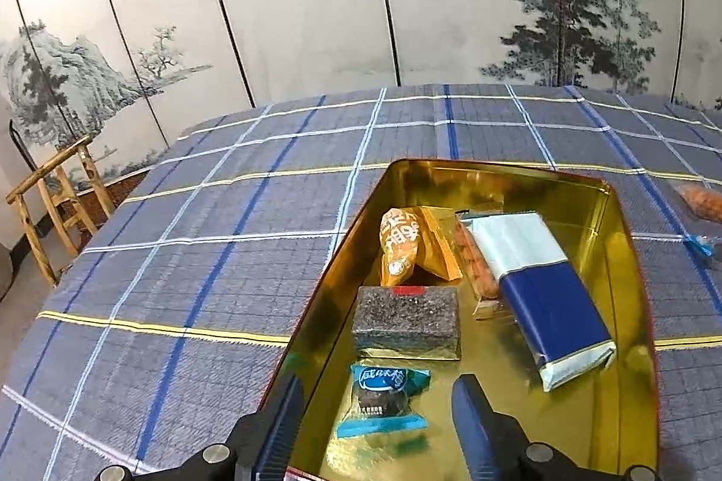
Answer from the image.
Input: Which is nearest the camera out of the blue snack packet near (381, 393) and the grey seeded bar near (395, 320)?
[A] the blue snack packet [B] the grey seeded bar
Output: [A]
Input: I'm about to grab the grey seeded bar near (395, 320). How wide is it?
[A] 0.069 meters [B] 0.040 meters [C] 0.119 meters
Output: [B]
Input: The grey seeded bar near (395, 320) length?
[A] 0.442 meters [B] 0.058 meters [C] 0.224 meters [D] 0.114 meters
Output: [B]
